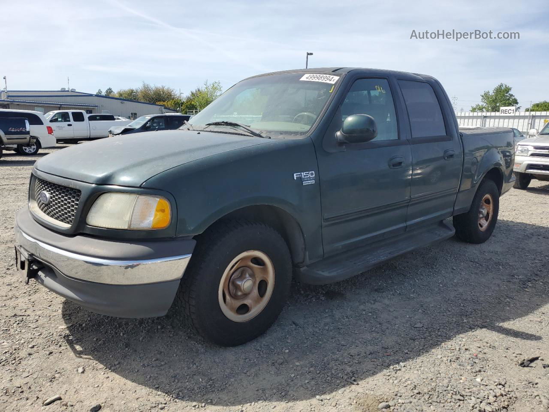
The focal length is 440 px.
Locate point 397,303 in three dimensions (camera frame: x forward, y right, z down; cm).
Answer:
(374, 105, 83)

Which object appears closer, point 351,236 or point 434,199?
point 351,236

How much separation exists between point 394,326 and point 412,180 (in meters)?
1.37

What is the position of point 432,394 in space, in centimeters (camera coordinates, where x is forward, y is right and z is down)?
(250, 90, 107)

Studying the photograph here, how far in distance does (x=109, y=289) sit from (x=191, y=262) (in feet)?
1.58

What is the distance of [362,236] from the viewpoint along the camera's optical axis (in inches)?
142

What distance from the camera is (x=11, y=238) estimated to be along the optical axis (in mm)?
5027

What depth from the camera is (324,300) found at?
3.74 meters

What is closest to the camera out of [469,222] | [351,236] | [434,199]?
[351,236]

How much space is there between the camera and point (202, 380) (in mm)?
2590

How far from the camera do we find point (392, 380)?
2613 millimetres

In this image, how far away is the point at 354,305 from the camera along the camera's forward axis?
12.0ft

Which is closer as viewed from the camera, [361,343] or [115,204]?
[115,204]

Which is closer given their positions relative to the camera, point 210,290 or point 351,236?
point 210,290

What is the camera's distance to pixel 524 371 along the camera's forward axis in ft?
8.99

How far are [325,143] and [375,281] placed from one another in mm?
1642

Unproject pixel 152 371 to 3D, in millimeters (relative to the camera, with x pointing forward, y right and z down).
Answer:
(2672, -746, 1005)

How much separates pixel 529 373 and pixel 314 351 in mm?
1339

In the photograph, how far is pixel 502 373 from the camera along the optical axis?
8.93 ft

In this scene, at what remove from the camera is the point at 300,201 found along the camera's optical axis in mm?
3037

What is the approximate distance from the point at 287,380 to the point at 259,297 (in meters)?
0.58

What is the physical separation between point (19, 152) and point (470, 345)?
17.5m

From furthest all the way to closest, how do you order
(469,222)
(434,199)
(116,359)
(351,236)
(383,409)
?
(469,222) → (434,199) → (351,236) → (116,359) → (383,409)
